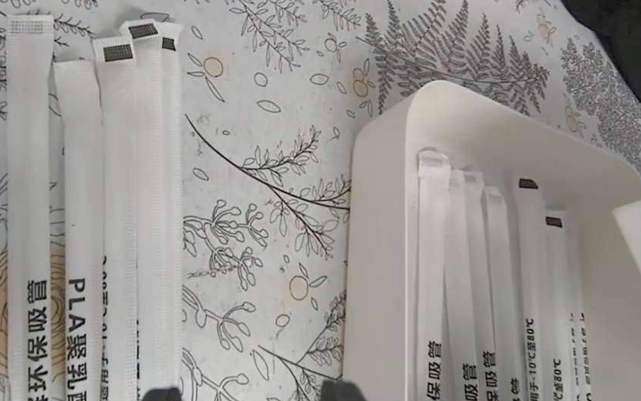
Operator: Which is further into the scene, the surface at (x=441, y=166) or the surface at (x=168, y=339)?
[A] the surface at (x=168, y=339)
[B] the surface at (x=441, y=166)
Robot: B
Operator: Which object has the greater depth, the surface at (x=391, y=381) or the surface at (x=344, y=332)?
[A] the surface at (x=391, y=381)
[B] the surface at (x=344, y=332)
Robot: B
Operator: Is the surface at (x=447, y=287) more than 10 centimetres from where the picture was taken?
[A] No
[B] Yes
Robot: B
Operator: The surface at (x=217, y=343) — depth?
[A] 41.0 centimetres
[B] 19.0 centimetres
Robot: B
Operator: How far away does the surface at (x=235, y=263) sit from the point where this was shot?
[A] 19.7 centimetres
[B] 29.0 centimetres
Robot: A
